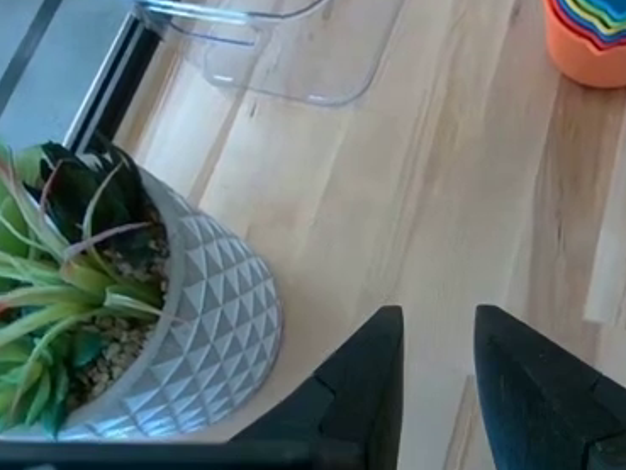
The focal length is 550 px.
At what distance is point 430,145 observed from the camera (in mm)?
364

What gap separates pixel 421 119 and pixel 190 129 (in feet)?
0.581

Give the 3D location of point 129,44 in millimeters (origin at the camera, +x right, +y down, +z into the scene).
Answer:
(-148, -156, 476)

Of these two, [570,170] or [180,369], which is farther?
[570,170]

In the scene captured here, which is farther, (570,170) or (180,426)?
(570,170)

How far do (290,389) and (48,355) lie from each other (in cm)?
14.9

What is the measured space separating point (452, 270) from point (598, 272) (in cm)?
8.6

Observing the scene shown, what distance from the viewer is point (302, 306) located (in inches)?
14.03

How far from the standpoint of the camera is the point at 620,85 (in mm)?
323

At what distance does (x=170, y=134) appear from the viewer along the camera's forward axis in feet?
1.443

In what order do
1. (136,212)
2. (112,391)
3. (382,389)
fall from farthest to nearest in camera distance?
1. (136,212)
2. (112,391)
3. (382,389)

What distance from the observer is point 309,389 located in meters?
0.070

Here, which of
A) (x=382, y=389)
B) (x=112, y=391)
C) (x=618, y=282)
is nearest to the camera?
(x=382, y=389)

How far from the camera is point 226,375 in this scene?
0.971ft

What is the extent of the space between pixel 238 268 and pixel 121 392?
0.090m

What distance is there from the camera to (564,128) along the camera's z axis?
336 mm

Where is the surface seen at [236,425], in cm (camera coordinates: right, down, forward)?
(-4.5, 11.7, 34.6)

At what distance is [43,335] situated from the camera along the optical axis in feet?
0.751

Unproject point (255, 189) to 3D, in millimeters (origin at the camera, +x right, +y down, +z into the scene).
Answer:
(-39, -32, 398)

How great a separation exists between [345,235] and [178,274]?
0.143 meters

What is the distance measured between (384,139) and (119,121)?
0.717 feet

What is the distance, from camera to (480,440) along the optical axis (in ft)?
0.964

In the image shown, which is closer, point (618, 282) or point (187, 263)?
point (187, 263)
